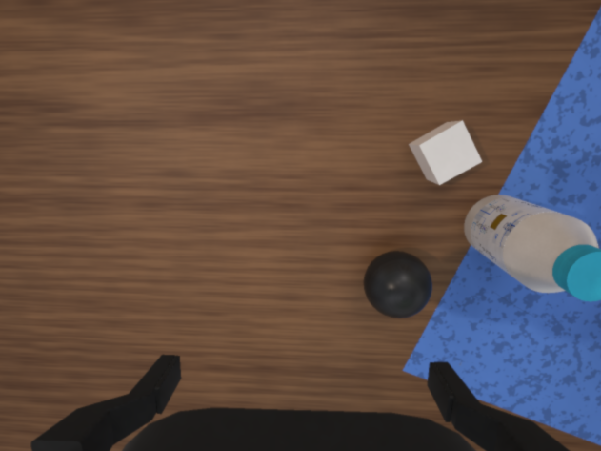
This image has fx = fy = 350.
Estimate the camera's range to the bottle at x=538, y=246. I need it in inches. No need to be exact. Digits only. 9
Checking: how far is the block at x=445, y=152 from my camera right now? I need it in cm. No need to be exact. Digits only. 26
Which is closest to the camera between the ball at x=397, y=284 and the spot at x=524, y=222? spot at x=524, y=222
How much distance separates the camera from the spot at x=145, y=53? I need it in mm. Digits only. 293
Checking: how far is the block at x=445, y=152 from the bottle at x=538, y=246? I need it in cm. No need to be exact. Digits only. 9
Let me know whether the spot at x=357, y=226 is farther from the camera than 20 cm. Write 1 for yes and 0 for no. 1
